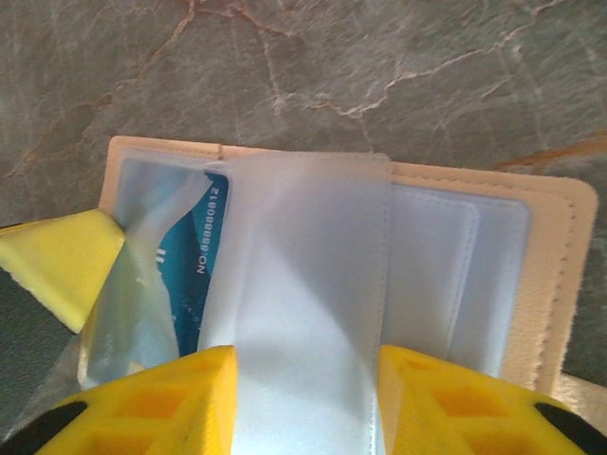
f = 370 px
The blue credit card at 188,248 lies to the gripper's left.
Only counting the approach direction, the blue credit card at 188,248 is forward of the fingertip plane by 4 centimetres.
